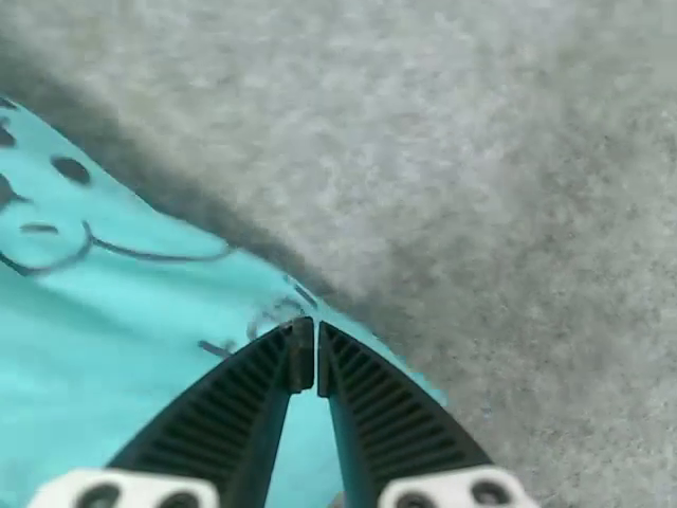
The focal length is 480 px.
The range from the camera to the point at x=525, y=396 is 20.6 centimeters.
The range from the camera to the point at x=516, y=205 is 18.6 centimeters.
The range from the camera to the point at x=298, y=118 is 16.5 centimeters.
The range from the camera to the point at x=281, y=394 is 11.1 centimeters.
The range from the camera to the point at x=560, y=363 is 20.5 centimeters.
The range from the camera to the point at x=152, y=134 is 15.8 centimeters.
